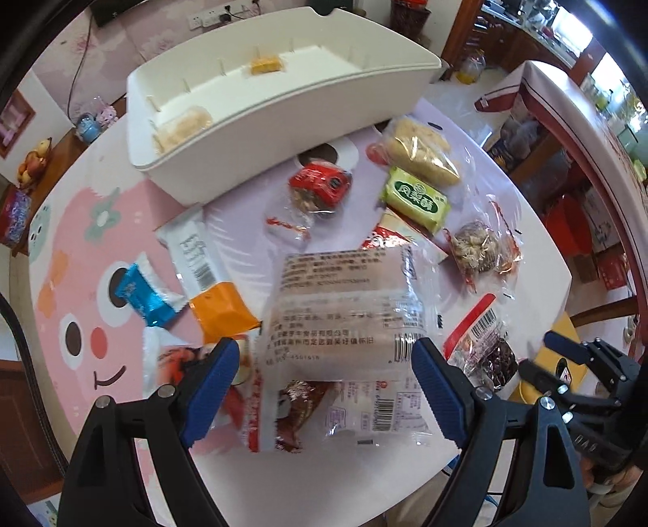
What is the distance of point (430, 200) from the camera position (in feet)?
0.668

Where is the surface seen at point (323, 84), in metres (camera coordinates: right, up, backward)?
(0.001, 0.147, -0.152)

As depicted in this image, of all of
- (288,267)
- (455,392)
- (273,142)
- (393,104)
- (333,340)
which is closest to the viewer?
(455,392)

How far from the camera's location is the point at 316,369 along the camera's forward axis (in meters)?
0.134

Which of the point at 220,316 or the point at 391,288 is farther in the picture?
the point at 220,316

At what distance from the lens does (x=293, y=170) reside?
228mm

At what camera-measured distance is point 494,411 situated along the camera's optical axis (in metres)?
0.056

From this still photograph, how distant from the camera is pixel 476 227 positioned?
0.190 m

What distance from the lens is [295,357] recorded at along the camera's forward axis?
0.438 ft

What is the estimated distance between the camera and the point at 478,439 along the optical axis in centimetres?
4.8

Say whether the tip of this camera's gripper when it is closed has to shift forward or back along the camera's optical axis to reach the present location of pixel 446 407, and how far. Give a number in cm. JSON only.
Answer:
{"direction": "back", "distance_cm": 6.0}

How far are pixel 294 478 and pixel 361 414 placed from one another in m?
0.098

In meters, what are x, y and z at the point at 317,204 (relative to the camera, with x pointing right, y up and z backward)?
(-0.004, 0.057, -0.195)

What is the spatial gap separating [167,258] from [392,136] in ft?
0.814

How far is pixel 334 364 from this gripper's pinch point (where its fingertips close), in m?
0.016

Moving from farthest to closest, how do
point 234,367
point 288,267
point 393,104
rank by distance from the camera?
point 393,104 → point 288,267 → point 234,367

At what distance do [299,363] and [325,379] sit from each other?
1.9 cm

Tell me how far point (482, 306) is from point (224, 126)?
0.261 metres

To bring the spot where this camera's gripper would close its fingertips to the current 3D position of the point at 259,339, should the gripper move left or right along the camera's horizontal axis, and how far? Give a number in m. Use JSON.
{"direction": "left", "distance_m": 0.041}

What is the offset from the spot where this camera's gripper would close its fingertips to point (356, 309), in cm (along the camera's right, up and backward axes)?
(1.8, 1.6, 0.0)

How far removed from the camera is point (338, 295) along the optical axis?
13.7cm

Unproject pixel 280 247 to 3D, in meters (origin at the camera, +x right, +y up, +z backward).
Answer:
(-0.035, 0.023, -0.208)

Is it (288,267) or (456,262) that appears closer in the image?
(288,267)

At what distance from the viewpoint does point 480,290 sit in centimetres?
20.5

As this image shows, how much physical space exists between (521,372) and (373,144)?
293mm

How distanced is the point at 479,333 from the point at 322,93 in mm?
246

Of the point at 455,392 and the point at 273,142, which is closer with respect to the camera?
the point at 455,392
